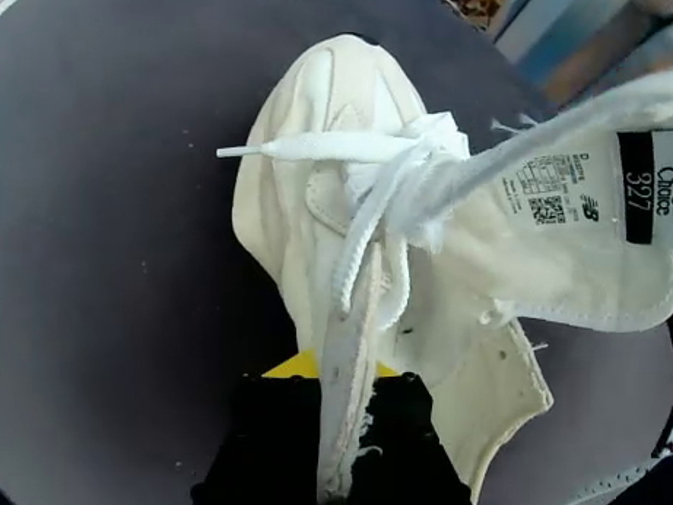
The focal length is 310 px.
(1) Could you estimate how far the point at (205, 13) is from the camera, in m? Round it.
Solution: 0.24
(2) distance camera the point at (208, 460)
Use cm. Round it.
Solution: 18
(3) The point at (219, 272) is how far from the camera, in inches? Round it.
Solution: 8
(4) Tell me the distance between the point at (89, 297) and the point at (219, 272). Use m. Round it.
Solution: 0.11
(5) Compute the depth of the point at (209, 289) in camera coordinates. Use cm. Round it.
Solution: 20
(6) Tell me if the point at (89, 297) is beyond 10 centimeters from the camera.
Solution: yep
